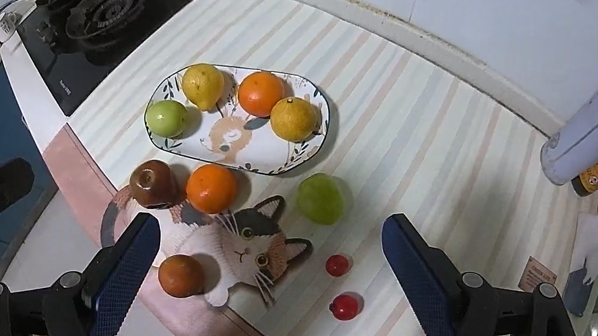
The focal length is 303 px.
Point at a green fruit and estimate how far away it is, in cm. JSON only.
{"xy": [320, 198], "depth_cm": 32.7}
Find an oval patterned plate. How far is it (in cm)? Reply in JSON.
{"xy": [198, 151], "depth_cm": 41.3}
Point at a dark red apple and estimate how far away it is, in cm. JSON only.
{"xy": [151, 184], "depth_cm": 35.6}
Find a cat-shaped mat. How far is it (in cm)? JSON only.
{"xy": [253, 249], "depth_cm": 35.4}
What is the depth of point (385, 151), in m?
0.389
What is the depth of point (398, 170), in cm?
37.3
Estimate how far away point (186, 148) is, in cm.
41.7
